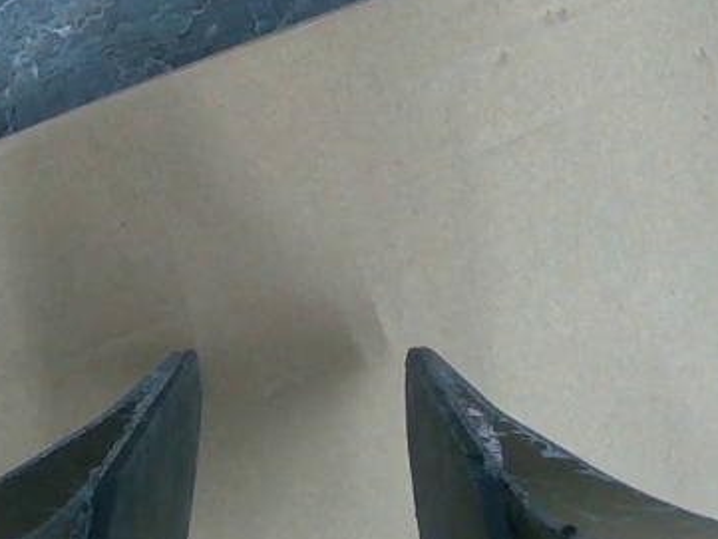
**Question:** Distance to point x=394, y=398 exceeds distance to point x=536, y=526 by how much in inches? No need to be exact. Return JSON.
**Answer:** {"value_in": 4}

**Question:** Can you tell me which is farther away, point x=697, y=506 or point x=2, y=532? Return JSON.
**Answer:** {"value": "point x=697, y=506"}

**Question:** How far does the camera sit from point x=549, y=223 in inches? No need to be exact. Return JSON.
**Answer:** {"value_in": 7}

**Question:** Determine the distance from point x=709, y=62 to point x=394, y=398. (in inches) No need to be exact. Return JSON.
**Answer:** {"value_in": 4}

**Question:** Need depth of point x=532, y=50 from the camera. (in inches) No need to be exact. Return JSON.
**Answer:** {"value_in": 6}

